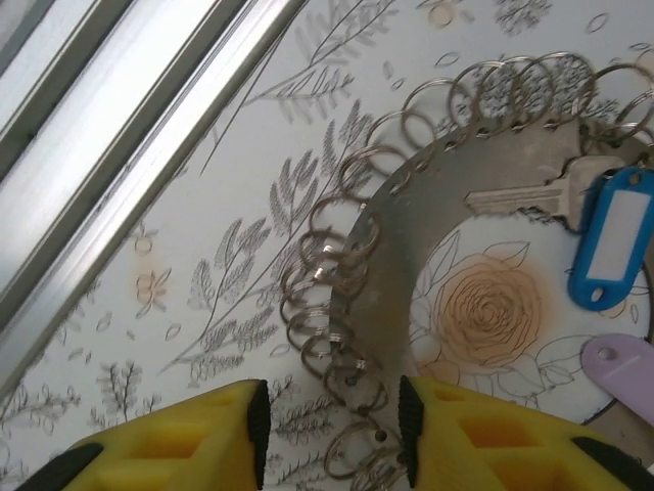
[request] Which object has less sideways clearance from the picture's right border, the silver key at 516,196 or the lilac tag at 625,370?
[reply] The lilac tag
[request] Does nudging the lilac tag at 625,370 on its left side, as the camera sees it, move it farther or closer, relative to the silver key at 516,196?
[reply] Farther
